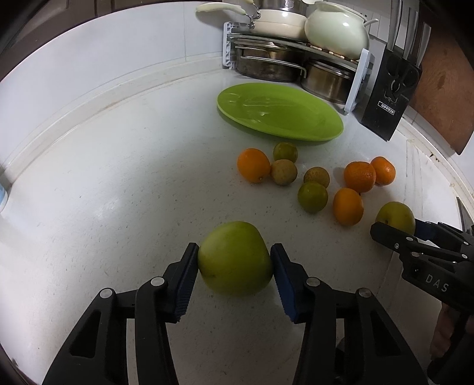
grip width for the green apple	4 cm
the green apple range from camera	9 cm
